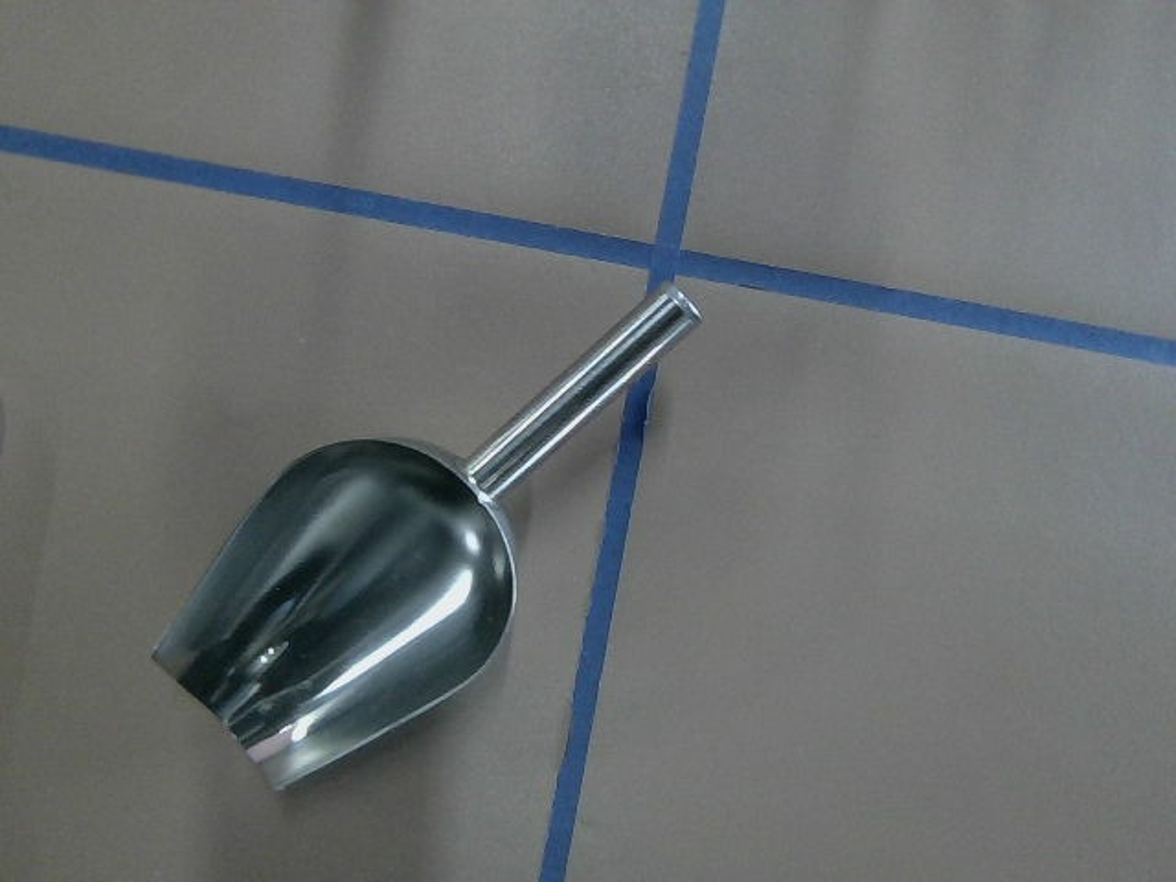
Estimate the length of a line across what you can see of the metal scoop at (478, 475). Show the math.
Real span ≈ 22.9 cm
Endpoints: (226, 728), (671, 282)
Span in pixels = √((671 - 226)² + (728 - 282)²) = 630 px
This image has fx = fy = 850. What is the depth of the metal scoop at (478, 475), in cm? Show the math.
Distance from the camera = focal length × real span / span in pixels = 850 × 22.9 / 630 = 30.9 cm
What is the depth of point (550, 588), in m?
0.333
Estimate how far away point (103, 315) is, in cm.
32.6
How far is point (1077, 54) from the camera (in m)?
0.332
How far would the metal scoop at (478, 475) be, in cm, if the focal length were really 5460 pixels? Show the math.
Distance from the camera = focal length × real span / span in pixels = 5460 × 22.9 / 630 = 198.5 cm
